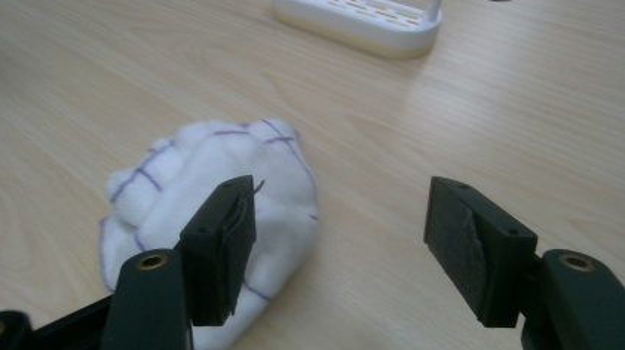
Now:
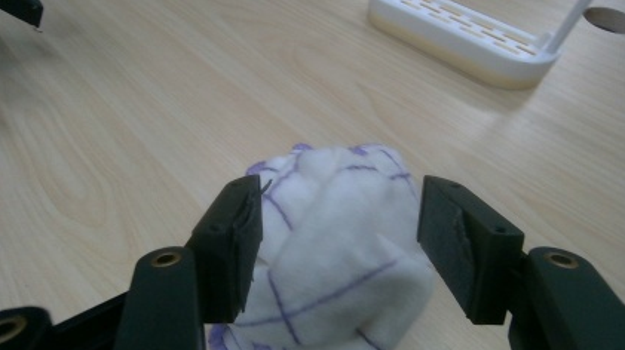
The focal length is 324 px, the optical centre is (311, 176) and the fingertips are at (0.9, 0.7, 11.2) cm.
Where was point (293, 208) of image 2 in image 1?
[164, 176]
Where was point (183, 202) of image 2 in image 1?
[90, 203]
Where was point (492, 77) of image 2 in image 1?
[387, 51]
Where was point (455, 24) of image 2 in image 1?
[351, 8]
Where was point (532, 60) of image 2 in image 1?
[417, 29]
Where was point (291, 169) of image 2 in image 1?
[167, 145]
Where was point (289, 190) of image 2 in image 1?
[162, 162]
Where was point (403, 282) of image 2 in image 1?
[270, 226]
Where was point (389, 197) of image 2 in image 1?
[262, 157]
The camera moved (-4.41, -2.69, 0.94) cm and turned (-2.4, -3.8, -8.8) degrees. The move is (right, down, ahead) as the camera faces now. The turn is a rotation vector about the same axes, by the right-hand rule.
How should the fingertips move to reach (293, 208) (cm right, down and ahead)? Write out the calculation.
Match in image 1: (164, 176)
Lens distortion: small
With the camera's turn undone = (164, 176) rotated by (2.4, 3.8, 8.8) degrees = (192, 142)
Shift in x = 192 − 293 = -101 px
Pixels from centre = 192 − 311 = -119 px
Depth = (focal length × move right − pixels from centre × move ahead) / shift = (324 × (-4.41) − (-119) × 0.94) / (-101) = (-1428.84 − (-111.86)) / (-101) = -1316.98 / (-101) = 13.0 cm
Right of the camera = (x − centre x) × depth / focal length = (293 − 311) × 13.0 / 324 = -0.7 cm
Down from the camera = (y − centre y) × depth / focal length = (208 − 176) × 13.0 / 324 = 1.3 cm
From the fingertips = (right, down, depth) − fingertips = (-0.7, 1.3, 13.0) − (0.9, 0.7, 11.2) = (-1.6, 0.6, 1.8) cm
Between the fingers? no
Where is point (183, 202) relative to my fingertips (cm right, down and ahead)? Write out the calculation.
Match in image 1: (90, 203)
Lens distortion: small
With the camera's turn undone = (90, 203) rotated by (2.4, 3.8, 8.8) degrees = (120, 158)
Shift in x = 120 − 183 = -63 px
Pixels from centre = 120 − 311 = -191 px
Depth = (focal length × move right − pixels from centre × move ahead) / shift = (324 × (-4.41) − (-191) × 0.94) / (-63) = (-1428.84 − (-179.54)) / (-63) = -1249.3 / (-63) = 19.8 cm
Right of the camera = (x − centre x) × depth / focal length = (183 − 311) × 19.8 / 324 = -7.8 cm
Down from the camera = (y − centre y) × depth / focal length = (202 − 176) × 19.8 / 324 = 1.6 cm
From the fingertips = (right, down, depth) − fingertips = (-7.8, 1.6, 19.8) − (0.9, 0.7, 11.2) = (-8.7, 0.9, 8.6) cm
Between the fingers? no
